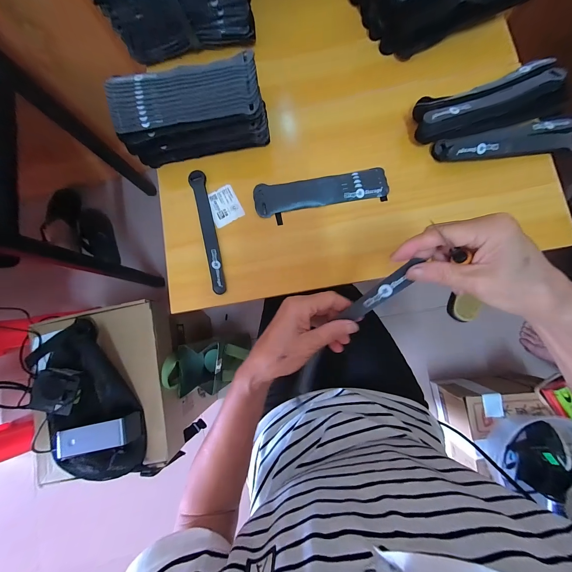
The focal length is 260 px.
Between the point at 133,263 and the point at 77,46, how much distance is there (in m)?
0.751

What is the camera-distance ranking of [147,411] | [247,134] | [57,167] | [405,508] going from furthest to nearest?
[57,167], [147,411], [247,134], [405,508]

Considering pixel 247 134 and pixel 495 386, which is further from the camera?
pixel 495 386

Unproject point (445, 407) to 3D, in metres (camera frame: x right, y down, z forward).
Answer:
(0.465, 0.355, 0.750)

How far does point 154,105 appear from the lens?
349 mm

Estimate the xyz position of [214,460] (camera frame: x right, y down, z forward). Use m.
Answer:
(-0.076, 0.186, 0.274)

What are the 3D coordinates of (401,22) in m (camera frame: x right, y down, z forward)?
(0.169, -0.386, 0.378)

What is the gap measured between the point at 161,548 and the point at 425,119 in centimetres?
56.3

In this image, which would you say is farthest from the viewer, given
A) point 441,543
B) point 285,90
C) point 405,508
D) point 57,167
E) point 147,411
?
point 57,167

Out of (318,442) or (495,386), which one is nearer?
(318,442)

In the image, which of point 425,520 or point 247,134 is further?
point 247,134

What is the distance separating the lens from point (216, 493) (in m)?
0.276

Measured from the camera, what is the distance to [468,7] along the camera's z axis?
1.200 ft

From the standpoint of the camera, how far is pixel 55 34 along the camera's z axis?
825 mm

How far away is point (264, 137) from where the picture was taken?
0.401 meters

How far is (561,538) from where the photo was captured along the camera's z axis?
18.9 cm

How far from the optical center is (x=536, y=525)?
7.85 inches

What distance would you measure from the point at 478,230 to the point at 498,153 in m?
0.273

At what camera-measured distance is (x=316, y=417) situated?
0.381 metres

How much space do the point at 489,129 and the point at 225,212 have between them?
0.404 m

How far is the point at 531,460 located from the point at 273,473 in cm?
58.7

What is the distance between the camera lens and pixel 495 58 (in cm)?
42.9

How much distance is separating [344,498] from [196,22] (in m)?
0.645
